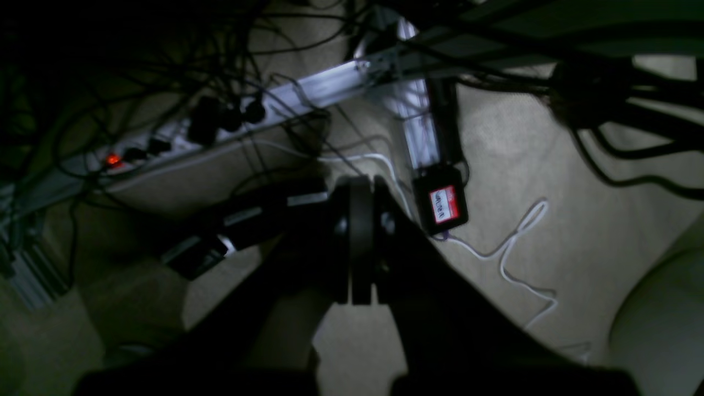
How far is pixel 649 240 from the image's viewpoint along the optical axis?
0.696 meters

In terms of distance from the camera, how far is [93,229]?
0.518 metres
